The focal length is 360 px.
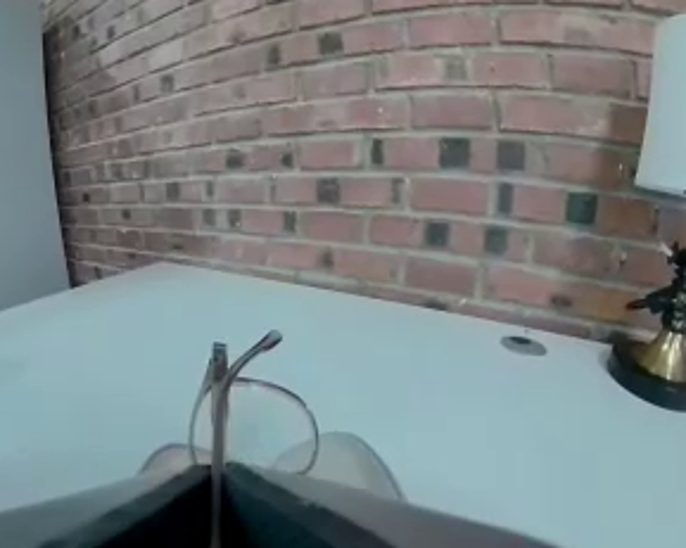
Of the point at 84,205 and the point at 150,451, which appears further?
the point at 84,205

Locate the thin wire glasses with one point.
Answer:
(217, 402)

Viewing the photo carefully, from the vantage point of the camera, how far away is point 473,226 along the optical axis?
532mm

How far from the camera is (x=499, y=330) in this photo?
0.505 meters

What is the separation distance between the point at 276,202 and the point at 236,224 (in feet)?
0.330

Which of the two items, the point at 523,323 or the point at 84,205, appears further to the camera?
the point at 84,205

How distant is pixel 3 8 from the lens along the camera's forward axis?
0.512 meters

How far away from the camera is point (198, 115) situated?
63.3cm

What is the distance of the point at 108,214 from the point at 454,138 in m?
0.817

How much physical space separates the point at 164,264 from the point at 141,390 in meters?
0.500

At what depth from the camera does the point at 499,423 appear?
316 millimetres

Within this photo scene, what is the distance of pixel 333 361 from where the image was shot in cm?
39.9

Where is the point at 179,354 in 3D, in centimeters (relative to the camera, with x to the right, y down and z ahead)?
(-18.4, 9.4, 37.4)

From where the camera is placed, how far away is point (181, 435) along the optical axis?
254 mm

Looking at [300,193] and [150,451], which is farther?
[300,193]

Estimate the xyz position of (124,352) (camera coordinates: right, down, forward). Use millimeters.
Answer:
(-252, 94, 362)

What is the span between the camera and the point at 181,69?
0.617 meters

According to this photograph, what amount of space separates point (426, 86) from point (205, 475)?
0.547 meters
